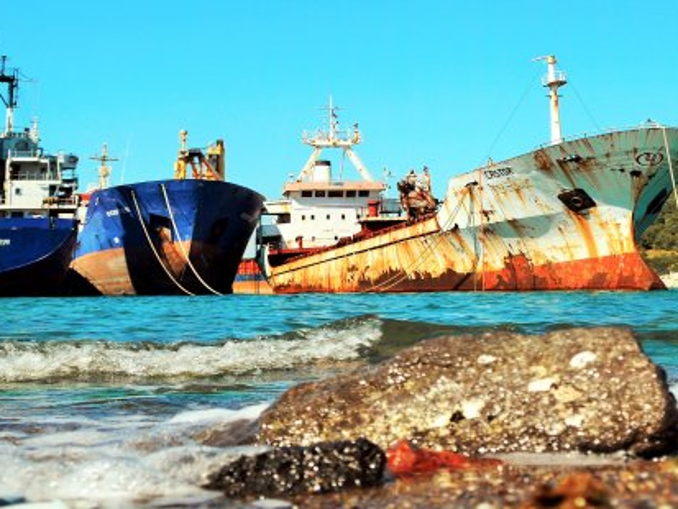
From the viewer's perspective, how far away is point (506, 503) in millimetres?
2442

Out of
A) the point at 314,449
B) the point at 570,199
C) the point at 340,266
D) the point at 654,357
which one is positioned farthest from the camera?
the point at 340,266

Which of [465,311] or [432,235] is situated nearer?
[465,311]

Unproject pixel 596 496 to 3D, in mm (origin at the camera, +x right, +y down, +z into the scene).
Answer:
(673, 635, 2191)

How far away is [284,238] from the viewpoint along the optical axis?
43.0 meters

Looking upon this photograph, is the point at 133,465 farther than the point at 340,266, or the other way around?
the point at 340,266

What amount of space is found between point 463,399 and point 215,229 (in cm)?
2874

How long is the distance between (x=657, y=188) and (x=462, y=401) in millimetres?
26563

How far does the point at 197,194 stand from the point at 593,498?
29.1 meters

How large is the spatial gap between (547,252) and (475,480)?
27.3 m

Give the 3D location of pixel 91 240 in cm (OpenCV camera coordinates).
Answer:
(-1040, -59, 3359)

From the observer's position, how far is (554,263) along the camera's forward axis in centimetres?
2926

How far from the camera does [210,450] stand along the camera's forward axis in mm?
3460

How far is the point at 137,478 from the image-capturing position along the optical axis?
10.00ft

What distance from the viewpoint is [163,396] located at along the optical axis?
19.0ft

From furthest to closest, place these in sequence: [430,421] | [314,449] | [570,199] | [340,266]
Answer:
[340,266]
[570,199]
[430,421]
[314,449]

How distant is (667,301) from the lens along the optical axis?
19162mm

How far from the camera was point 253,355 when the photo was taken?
801 centimetres

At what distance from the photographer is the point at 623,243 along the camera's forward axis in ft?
91.8

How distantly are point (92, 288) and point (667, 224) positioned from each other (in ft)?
182

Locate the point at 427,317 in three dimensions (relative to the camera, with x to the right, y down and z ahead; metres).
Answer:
(1.57, 1.12, 14.66)

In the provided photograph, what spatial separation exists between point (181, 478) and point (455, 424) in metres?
1.23

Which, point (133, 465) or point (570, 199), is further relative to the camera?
point (570, 199)
